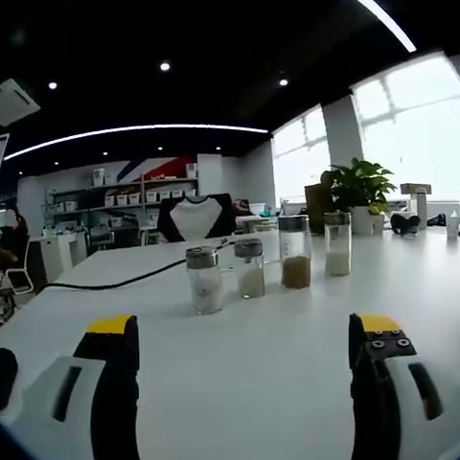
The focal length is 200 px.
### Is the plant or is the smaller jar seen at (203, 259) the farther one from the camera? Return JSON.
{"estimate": "plant"}

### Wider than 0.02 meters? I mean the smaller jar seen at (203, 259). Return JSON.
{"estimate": true}

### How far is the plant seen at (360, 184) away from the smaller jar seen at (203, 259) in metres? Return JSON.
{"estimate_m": 0.844}

